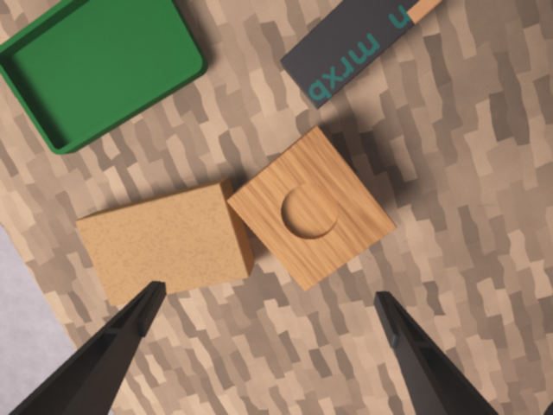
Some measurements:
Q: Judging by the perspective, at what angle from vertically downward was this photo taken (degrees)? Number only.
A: 15
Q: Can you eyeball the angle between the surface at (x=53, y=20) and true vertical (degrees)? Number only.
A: 3
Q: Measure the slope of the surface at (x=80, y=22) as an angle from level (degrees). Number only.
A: 0
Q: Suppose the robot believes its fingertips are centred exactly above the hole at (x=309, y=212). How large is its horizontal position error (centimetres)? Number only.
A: 1.4
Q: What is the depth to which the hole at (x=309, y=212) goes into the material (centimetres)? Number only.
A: 0.6
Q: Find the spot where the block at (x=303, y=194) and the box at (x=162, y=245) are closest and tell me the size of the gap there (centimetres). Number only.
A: 0.7
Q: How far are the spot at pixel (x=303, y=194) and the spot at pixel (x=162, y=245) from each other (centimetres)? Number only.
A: 11.2
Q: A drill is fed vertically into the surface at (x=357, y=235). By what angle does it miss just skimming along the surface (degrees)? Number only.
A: 90
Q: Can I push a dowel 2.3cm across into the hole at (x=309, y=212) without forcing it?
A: yes
